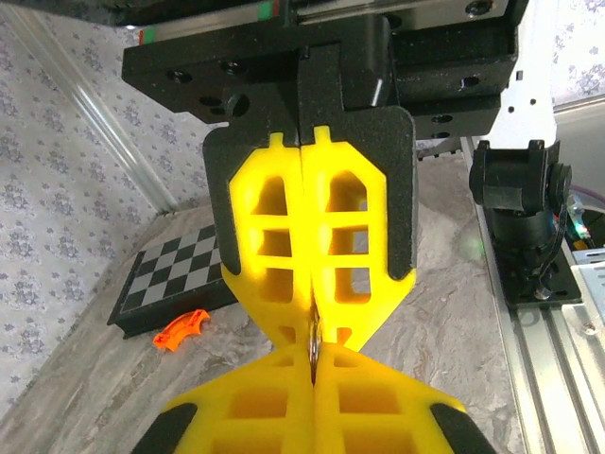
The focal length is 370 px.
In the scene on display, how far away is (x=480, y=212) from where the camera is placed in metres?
0.52

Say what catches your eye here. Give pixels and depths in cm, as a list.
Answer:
- checkered board (175,274): 61.9 cm

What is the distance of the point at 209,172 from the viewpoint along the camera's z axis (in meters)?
0.10

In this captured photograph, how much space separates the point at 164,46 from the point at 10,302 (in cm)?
73.1

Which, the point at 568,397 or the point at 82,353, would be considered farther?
the point at 82,353

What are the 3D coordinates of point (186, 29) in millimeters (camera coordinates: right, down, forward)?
(-32, -52, 97)

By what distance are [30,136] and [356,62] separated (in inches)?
32.95

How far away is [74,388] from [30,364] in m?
0.14

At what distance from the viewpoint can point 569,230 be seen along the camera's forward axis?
1.469 ft

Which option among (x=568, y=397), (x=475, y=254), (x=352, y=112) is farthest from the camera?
(x=475, y=254)

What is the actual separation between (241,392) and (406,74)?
0.09m

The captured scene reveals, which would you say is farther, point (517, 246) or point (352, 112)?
point (517, 246)

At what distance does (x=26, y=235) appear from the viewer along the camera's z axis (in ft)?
2.20

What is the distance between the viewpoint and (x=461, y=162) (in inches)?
24.60

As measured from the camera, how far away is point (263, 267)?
103mm

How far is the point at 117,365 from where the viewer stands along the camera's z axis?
567 mm

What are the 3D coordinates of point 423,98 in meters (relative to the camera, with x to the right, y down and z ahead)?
(0.036, -0.040, 0.114)

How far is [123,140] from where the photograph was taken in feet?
2.84
